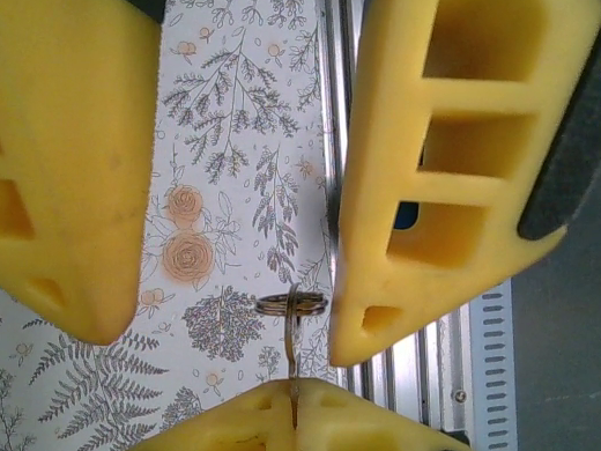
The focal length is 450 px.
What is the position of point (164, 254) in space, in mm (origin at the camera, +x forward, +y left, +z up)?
(345, 105, -23)

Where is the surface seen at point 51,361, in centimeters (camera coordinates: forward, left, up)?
(33.1, 18.9, -10.3)

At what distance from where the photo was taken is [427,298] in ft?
0.209

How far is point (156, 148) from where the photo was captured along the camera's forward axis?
1.129 feet

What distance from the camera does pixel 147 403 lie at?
34.2 cm

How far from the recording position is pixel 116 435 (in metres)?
0.338

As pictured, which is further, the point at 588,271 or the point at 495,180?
the point at 588,271

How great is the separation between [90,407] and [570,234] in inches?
16.73

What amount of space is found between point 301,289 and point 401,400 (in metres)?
0.129

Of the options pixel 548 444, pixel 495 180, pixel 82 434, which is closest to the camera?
pixel 495 180

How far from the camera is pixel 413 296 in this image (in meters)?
0.064

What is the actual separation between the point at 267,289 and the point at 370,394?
12.4cm

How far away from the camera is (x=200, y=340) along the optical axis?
349 mm

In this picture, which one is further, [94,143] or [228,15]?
[228,15]

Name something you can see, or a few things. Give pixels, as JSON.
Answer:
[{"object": "thin key", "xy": [292, 359]}]

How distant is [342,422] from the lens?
0.072 m

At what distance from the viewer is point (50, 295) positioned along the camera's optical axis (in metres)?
0.067
